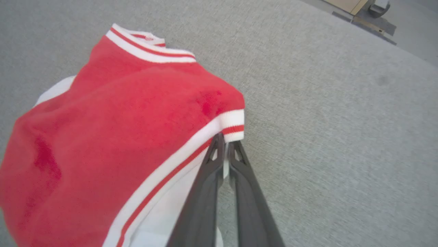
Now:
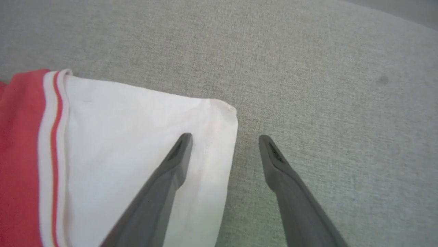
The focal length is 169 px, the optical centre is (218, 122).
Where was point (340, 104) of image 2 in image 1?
[404, 148]
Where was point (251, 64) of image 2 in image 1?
[350, 103]
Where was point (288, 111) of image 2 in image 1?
[368, 143]
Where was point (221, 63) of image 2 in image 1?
[330, 96]
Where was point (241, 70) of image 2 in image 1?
[342, 105]
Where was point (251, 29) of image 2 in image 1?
[355, 76]
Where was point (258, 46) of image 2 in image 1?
[358, 90]
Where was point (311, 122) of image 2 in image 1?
[381, 155]
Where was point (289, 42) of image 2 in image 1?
[380, 93]
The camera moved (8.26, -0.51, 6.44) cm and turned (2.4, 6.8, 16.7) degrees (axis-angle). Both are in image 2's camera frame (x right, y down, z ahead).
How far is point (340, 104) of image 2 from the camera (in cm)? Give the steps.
Match in image 1: (404, 148)
Lens distortion: too large to triangulate
Estimated depth ≈ 12.3 cm
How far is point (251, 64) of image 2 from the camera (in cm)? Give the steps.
Match in image 1: (350, 103)
Lens distortion: small
With the camera's turn undone = (350, 103) rotated by (-2.4, -6.8, -16.7) degrees = (311, 80)
Disparity in x = 311 - 251 = 60 px
Pixels from centre = 311 - 218 = 93 px
Depth = (focal length × move right - pixels from centre × move ahead) / disparity = (169 × 8.26 - 93 × 6.44) / 60 = (1395.94 - 598.92) / 60 = 797.02 / 60 = 13.3 cm
